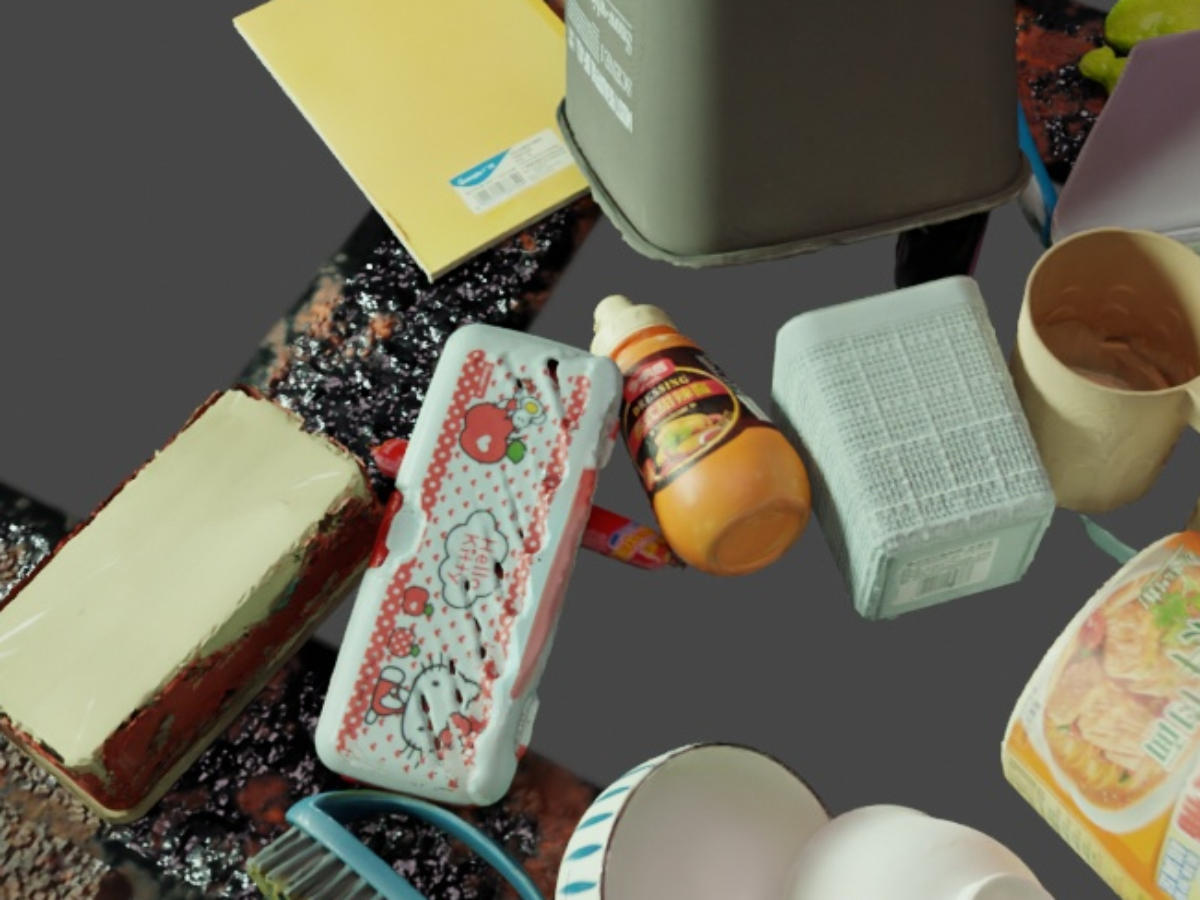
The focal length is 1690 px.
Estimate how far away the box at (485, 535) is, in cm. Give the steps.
Endpoints: (543, 337), (403, 795)
Physical size ≈ 19.8 cm
Size in the image = √((543 - 403)² + (795 - 337)²) = 479 px
Distance = focal length · physical size / size in the image = 1690 · 19.8 / 479 = 69.9 cm
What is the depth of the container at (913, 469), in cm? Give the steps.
Endpoints: (857, 300), (965, 597)
Physical size ≈ 13.4 cm
Size in the image = √((965 - 857)² + (597 - 300)²) = 316 px
Distance = focal length · physical size / size in the image = 1690 · 13.4 / 316 = 71.7 cm
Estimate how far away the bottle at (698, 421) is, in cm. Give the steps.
Endpoints: (623, 296), (732, 576)
Physical size ≈ 13.2 cm
Size in the image = √((732 - 623)² + (576 - 296)²) = 300 px
Distance = focal length · physical size / size in the image = 1690 · 13.2 / 300 = 74.4 cm
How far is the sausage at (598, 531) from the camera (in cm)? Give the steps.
Endpoints: (374, 447), (677, 560)
Physical size ≈ 14.2 cm
Size in the image = √((677 - 374)² + (560 - 447)²) = 323 px
Distance = focal length · physical size / size in the image = 1690 · 14.2 / 323 = 74.3 cm
